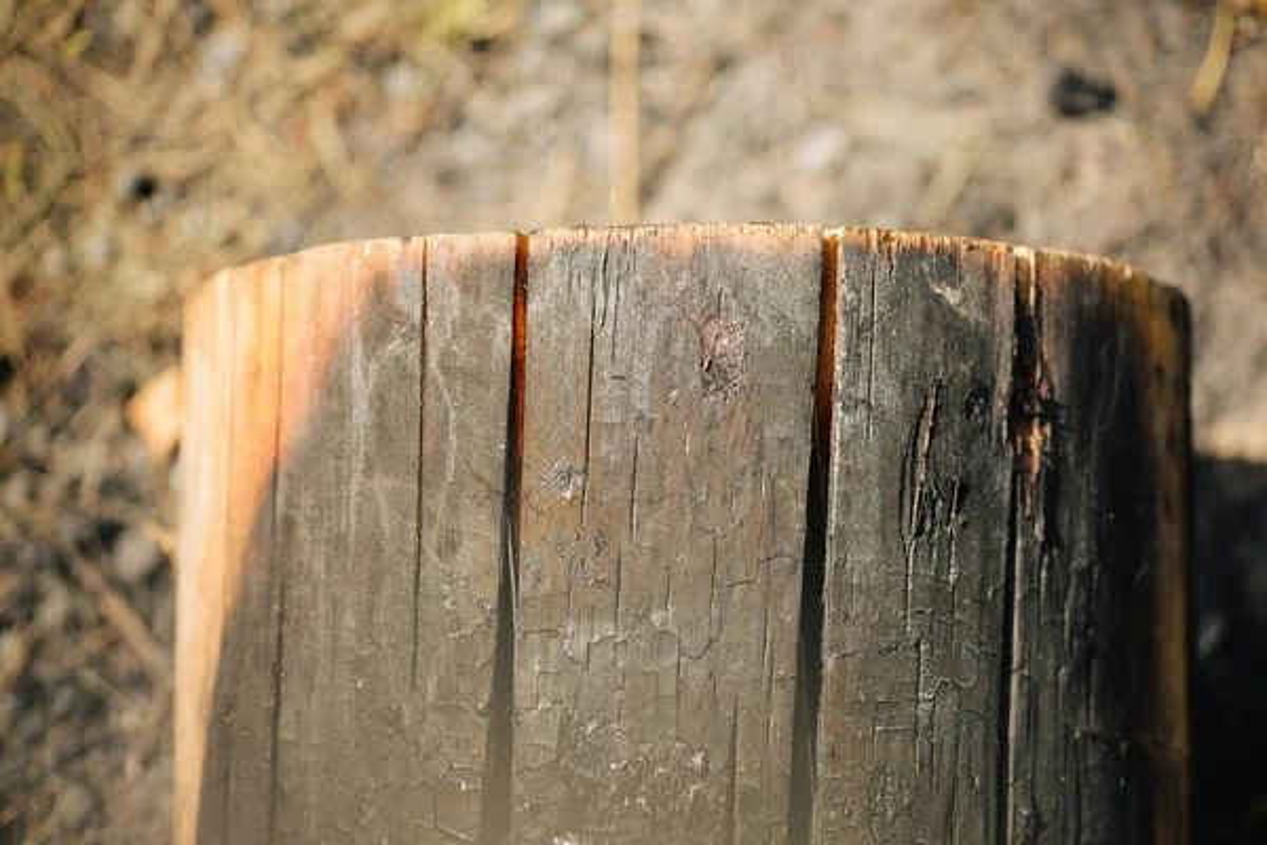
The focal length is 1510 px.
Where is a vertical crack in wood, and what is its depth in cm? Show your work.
Location: (814, 558)
Endpoints: (797, 841), (830, 233)
Size in pixels = √((830 − 797)² + (841 − 233)²) = 609 px
Actual size ≈ 16.2 cm
Depth = focal length × actual size / size in pixels = 1510 × 16.2 / 609 = 40.2 cm
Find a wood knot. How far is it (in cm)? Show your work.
Location: (721, 353)
Endpoints: (721, 315), (723, 396)
Size in pixels = √((723 − 721)² + (396 − 315)²) = 81 px
Actual size ≈ 2.1 cm
Depth = focal length × actual size / size in pixels = 1510 × 2.1 / 81 = 39.1 cm
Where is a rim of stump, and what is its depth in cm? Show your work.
Location: (826, 231)
Endpoints: (218, 273), (1181, 290)
Size in pixels = √((1181 − 218)² + (290 − 273)²) = 963 px
Actual size ≈ 27.6 cm
Depth = focal length × actual size / size in pixels = 1510 × 27.6 / 963 = 43.3 cm
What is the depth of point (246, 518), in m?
0.45
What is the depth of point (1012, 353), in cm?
41.0
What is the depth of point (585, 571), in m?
0.40
